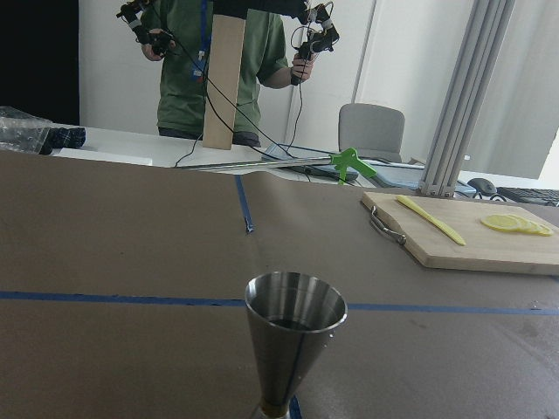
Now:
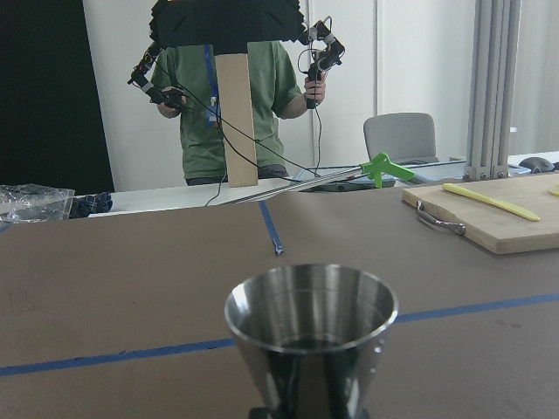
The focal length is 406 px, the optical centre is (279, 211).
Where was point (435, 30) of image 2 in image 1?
[426, 32]
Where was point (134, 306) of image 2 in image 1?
[122, 257]
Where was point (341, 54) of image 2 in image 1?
[334, 41]
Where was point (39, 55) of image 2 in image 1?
out of view
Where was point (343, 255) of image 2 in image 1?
[303, 244]
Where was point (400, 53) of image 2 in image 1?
[389, 46]
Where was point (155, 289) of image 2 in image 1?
[141, 244]
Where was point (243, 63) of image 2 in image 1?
[240, 28]
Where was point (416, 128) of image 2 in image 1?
[387, 123]
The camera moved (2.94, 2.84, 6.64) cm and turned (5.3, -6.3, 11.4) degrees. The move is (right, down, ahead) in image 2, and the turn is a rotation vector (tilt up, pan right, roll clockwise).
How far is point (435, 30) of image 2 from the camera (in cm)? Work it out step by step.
Same point in image 1: (426, 32)
Lens distortion: small
Without the rotation = (426, 32) rotated by (-5.3, 6.3, -11.4) degrees = (436, 39)
Shift in y = 39 - 30 = 9 px, too small to triangulate
Depth by eye: about 253.8 cm
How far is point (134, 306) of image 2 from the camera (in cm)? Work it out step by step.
Same point in image 1: (122, 257)
Lens distortion: small
Without the rotation = (122, 257) rotated by (-5.3, 6.3, -11.4) degrees = (184, 319)
Shift in x = 184 - 134 = 50 px
Pixels from centre = 184 - 279 = -95 px
Depth = (focal length * move right - pixels from centre * move ahead) / shift = (406 * 2.94 - (-95) * 6.64) / 50 = (1193.64 - (-630.8)) / 50 = 1824.44 / 50 = 36.5 cm
